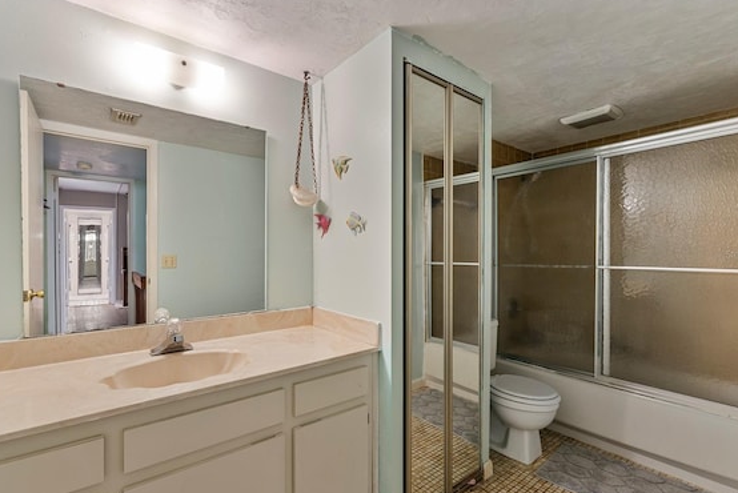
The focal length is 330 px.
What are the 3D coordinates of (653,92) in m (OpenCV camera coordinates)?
(1.66, -0.90, 2.11)

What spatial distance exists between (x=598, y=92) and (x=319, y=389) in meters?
2.29

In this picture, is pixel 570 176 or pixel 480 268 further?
pixel 570 176

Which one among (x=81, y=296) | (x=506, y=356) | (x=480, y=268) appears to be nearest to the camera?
(x=81, y=296)

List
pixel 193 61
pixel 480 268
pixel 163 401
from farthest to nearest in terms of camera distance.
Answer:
pixel 480 268, pixel 193 61, pixel 163 401

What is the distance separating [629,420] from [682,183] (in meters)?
1.48

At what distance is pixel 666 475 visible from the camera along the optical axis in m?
1.99

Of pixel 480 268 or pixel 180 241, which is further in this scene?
pixel 480 268

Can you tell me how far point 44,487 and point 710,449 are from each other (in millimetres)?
2864

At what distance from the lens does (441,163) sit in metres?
1.70

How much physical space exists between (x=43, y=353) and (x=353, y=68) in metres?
1.73

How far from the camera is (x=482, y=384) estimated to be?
1896 mm

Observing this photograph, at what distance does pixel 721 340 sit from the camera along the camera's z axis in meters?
2.05

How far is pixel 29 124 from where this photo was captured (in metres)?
1.13

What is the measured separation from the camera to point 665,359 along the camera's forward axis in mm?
2201

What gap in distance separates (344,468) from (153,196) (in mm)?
1421

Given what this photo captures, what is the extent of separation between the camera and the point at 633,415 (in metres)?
2.12

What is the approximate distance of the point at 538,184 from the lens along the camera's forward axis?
280 centimetres

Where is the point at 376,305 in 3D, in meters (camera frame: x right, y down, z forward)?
(0.03, 0.27, 1.51)

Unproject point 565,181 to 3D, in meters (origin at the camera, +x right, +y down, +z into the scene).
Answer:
(1.48, -0.49, 2.67)

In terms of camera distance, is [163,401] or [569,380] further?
[569,380]

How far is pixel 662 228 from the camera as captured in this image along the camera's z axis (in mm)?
2250

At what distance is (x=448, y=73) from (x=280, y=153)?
3.08 ft
